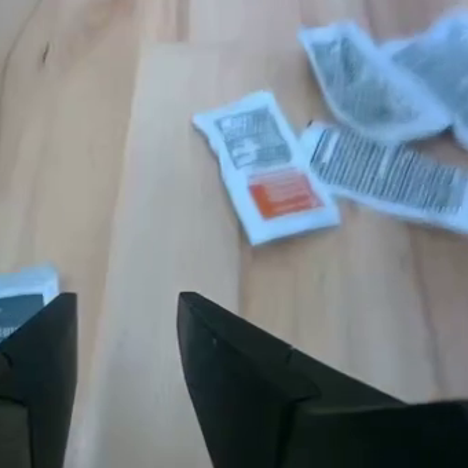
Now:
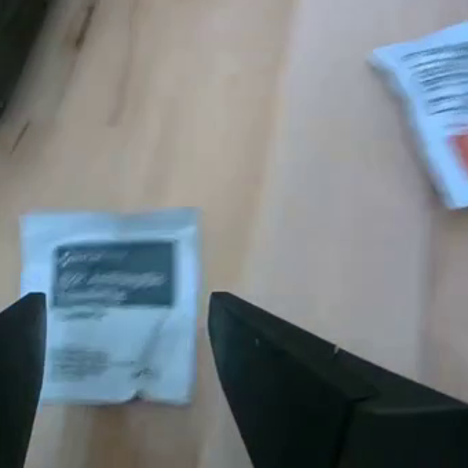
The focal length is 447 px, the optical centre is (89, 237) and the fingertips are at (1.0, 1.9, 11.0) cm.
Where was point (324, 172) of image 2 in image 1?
[161, 222]
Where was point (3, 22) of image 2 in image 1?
out of view
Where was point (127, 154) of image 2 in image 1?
out of view
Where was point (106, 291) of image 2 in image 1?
out of view
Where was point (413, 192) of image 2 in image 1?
[227, 234]
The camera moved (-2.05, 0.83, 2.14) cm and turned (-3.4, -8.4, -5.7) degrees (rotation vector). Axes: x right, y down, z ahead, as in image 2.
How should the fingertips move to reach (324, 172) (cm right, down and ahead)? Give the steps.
Match in image 1: (161, 222)
Lens distortion: small
With the camera's turn undone = (161, 222) rotated by (3.4, 8.4, 5.7) degrees = (233, 205)
Parallax in x = 233 - 324 = -91 px
Pixels from centre = 233 - 89 = 144 px
Depth = (focal length * move right - pixels from centre * move ahead) / parallax = (447 * (-2.05) - 144 * 2.14) / (-91) = (-916.35 - 308.16) / (-91) = -1224.51 / (-91) = 13.5 cm
Right of the camera = (x - centre x) * depth / focal length = (324 - 89) * 13.5 / 447 = 7.1 cm
Down from the camera = (y - centre y) * depth / focal length = (172 - 237) * 13.5 / 447 = -2.0 cm
Offset = (right, down, depth) - fingertips = (7.1, -2.0, 13.5) - (1.0, 1.9, 11.0) = (6.1, -3.9, 2.5) cm
Between the fingers? no
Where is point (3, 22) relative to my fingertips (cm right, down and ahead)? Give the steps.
Match in image 1: out of view, so can't triangulate
Depth by eye ≈ 14.9 cm
Right of the camera = (x - centre x) * depth / focal length = (3 - 89) * 14.9 / 447 = -2.9 cm
Down from the camera = (y - centre y) * depth / focal length = (22 - 237) * 14.9 / 447 = -7.2 cm
Offset = (right, down, depth) - fingertips = (-2.9, -7.2, 14.9) - (1.0, 1.9, 11.0) = (-3.9, -9.1, 3.9) cm
Between the fingers? no
